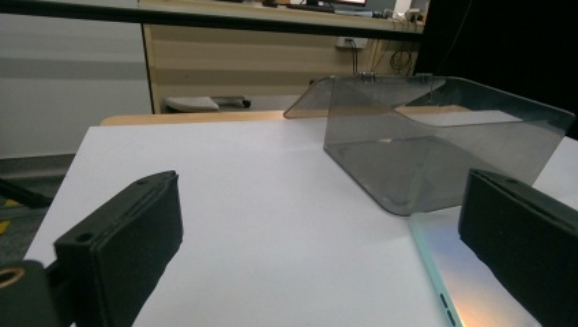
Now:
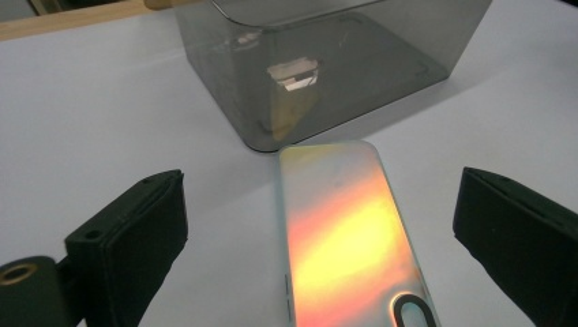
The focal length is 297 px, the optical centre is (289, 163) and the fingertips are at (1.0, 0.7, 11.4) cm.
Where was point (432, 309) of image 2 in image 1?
out of view
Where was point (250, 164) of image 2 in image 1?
[388, 222]
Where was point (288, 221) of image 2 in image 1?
[433, 259]
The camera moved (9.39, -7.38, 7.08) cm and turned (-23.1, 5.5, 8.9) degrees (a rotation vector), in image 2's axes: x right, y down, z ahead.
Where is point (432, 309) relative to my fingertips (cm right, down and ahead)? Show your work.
In image 1: out of view, so can't triangulate
Estimated depth ≈ 15.2 cm
Right of the camera ≈ 7.4 cm
Down from the camera ≈ 7.6 cm
Offset = (right, down, depth) − fingertips = (7.4, 7.6, 15.2) − (1.0, 0.7, 11.4) = (6.4, 6.9, 3.8) cm
Would the fingertips close on that exact spot? no
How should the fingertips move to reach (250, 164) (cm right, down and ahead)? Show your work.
In image 1: (388, 222)
Lens distortion: small
With the camera's turn undone = (388, 222) rotated by (23.1, -5.5, -8.9) degrees = (356, 87)
Parallax in x = 356 − 250 = 106 px
Pixels from centre = 356 − 289 = 67 px
Depth = (focal length × move right − pixels from centre × move ahead) ÷ parallax = (297 × 9.39 − 67 × 7.08) ÷ 106 = (2788.83 − 474.36) ÷ 106 = 2314.47 ÷ 106 = 21.8 cm
Right of the camera = (x − centre x) × depth ÷ focal length = (250 − 289) × 21.8 ÷ 297 = -2.9 cm
Down from the camera = (y − centre y) × depth ÷ focal length = (164 − 163) × 21.8 ÷ 297 = 0.1 cm
Offset = (right, down, depth) − fingertips = (-2.9, 0.1, 21.8) − (1.0, 0.7, 11.4) = (-3.9, -0.6, 10.4) cm
Would the fingertips close on that exact spot? no
